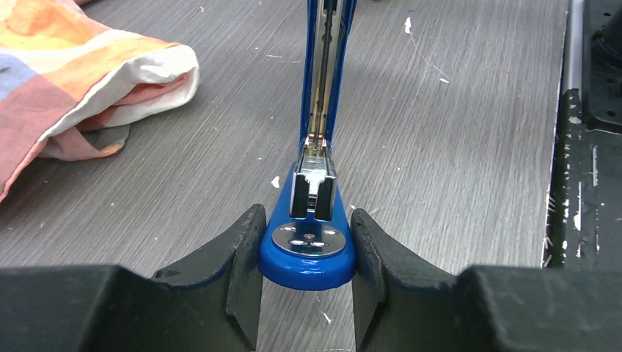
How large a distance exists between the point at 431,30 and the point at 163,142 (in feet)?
0.966

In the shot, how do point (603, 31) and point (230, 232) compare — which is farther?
point (603, 31)

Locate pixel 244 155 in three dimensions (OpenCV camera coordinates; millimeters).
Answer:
(-55, -19, 266)

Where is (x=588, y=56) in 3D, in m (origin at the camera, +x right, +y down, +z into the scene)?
(0.256, -0.112, 0.289)

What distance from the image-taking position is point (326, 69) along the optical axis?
15.3 cm

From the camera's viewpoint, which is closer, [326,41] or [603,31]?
[326,41]

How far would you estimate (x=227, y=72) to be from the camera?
1.058 feet

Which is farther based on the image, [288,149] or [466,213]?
[288,149]

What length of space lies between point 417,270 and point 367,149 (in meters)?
0.191

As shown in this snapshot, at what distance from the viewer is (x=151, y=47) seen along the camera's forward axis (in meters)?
0.249

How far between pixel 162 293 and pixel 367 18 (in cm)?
37.7

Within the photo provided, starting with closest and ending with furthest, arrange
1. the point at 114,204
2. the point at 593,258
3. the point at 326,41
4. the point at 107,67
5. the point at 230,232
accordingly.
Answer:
the point at 230,232
the point at 326,41
the point at 593,258
the point at 107,67
the point at 114,204

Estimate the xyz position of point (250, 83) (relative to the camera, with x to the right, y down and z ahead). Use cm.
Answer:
(-5.9, -9.2, 31.1)

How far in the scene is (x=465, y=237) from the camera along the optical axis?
21.6 cm

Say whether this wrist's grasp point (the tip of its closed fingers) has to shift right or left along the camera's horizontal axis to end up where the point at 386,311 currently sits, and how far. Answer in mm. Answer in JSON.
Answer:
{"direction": "right", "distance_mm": 17}

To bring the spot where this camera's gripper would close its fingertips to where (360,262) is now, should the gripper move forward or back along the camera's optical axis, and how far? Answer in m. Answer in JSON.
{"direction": "back", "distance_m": 0.056}

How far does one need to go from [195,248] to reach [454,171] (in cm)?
20.2

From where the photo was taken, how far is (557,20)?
0.332 m

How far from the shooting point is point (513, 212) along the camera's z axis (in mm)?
224

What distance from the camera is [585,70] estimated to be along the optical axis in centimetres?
28.4

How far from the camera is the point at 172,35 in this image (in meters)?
0.362

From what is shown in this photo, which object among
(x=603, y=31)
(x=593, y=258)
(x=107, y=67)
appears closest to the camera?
(x=593, y=258)

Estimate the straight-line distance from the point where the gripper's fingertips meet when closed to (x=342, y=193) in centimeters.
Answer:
9.5

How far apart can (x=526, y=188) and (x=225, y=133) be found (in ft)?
0.802

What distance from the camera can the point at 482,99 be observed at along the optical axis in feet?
0.921

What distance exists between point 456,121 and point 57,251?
0.330m

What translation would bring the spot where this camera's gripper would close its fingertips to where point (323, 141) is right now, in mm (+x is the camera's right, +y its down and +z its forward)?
(9, -37, 16)
